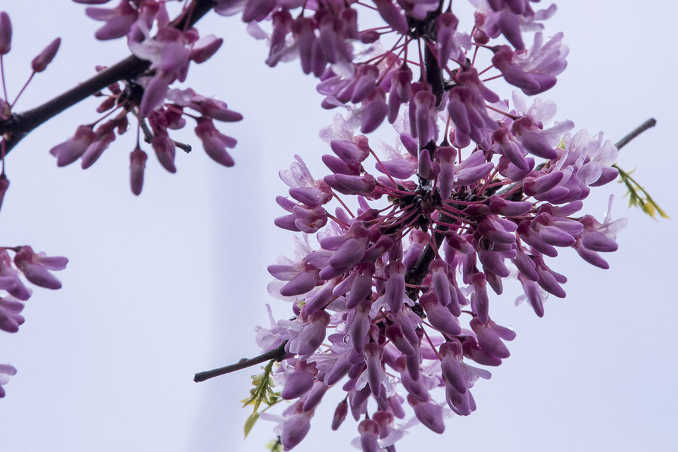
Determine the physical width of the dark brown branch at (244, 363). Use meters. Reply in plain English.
Side to side, the width of the dark brown branch at (244, 363) is about 0.003 m.

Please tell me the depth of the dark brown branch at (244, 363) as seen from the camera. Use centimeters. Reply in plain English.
The estimated depth of the dark brown branch at (244, 363) from the camera is 26.0 cm.

